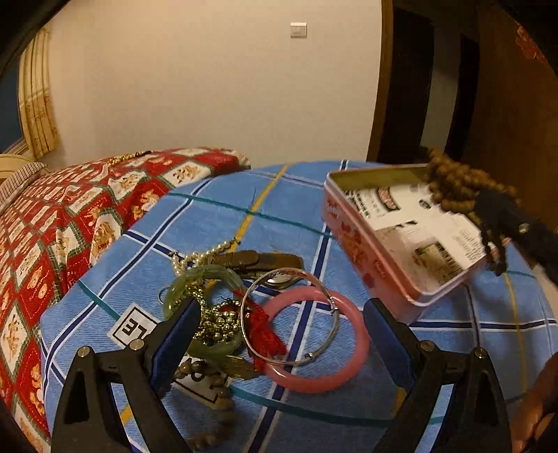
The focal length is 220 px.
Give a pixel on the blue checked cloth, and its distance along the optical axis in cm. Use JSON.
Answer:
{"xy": [216, 223], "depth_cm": 20.9}

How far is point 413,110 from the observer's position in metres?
1.986

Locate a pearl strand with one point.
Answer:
(206, 254)

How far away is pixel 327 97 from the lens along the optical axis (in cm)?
97.3

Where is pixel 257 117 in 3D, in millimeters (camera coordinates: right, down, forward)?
(-145, -728, 1118)

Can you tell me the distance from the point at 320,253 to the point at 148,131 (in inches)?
66.33

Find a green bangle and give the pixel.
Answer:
[206, 275]

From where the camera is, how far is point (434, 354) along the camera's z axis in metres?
0.058

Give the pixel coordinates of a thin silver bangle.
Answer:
[316, 354]

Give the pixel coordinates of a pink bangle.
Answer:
(349, 362)

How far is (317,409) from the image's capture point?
0.096 m

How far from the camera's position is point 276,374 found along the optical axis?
112 millimetres

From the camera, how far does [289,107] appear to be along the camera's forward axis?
1048 mm

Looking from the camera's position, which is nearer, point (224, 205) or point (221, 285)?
point (221, 285)

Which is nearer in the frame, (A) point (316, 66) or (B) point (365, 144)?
(A) point (316, 66)

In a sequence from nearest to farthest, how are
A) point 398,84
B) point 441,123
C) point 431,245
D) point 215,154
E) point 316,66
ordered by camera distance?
1. point 431,245
2. point 215,154
3. point 316,66
4. point 398,84
5. point 441,123

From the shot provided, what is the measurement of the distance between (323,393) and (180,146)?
160.8 centimetres

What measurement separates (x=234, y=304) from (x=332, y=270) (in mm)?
86

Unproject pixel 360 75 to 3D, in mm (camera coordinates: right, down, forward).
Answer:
(419, -881, 840)

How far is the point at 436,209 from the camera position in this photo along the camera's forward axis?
233 millimetres

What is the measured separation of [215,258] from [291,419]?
0.427ft

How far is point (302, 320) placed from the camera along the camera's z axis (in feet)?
0.474
